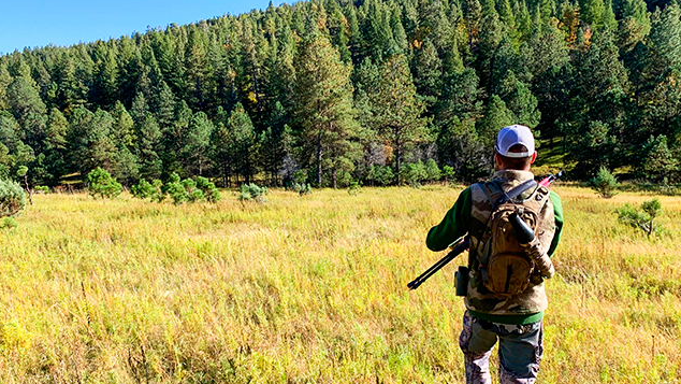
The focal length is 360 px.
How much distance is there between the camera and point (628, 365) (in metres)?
2.79

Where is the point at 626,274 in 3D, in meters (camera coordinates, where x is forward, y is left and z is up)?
(5.05, -3.95, -1.15)

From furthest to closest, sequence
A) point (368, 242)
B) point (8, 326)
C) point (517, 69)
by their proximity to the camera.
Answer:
point (517, 69) → point (368, 242) → point (8, 326)

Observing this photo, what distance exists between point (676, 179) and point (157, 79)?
3281 inches

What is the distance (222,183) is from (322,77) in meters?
26.6

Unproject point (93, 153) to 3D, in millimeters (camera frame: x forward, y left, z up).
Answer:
(48953, 34732, 5437)

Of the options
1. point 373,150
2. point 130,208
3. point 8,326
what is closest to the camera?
point 8,326

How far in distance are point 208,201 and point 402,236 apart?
795 cm

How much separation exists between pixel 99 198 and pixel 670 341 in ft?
58.2

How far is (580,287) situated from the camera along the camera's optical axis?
15.2 feet

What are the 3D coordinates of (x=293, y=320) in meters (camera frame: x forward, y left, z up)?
(3.61, 0.48, -1.31)

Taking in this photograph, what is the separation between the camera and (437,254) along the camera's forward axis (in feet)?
20.7

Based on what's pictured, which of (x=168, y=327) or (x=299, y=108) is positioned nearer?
(x=168, y=327)

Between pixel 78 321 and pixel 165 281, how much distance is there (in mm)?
1344

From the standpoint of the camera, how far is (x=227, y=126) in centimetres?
4802

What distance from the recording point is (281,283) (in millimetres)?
4447

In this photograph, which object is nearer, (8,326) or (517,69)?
(8,326)

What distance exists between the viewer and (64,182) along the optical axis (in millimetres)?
55078

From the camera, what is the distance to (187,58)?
72.0 metres

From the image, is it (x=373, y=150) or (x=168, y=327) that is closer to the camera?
(x=168, y=327)

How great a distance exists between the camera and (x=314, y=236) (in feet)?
25.0

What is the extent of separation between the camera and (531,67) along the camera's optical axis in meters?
54.7

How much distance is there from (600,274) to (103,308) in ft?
20.1
